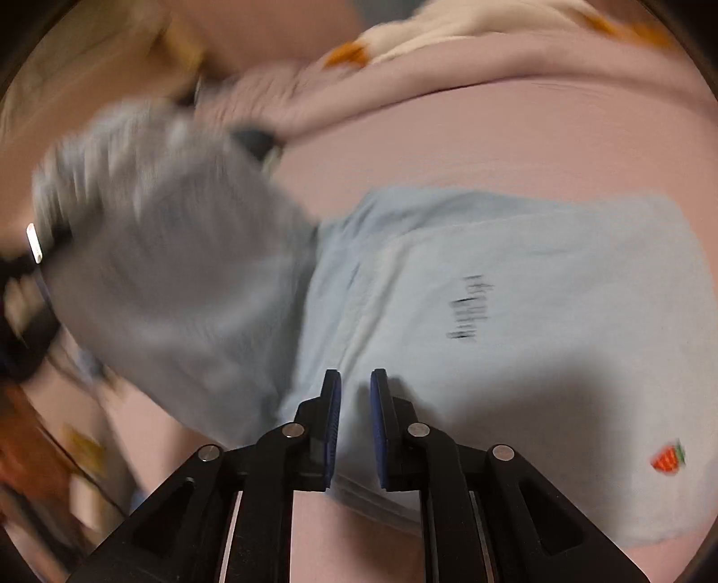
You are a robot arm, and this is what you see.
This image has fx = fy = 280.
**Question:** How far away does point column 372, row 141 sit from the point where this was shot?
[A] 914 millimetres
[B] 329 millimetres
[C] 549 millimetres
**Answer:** [B]

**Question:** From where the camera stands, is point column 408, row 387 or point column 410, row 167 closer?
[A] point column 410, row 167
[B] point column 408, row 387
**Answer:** [B]

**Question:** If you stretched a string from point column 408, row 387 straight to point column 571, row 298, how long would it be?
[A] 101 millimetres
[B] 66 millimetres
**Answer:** [A]

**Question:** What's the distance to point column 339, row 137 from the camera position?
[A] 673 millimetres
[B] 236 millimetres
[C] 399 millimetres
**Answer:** [C]

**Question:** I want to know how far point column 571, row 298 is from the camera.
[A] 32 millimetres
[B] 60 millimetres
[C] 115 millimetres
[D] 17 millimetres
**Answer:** [C]

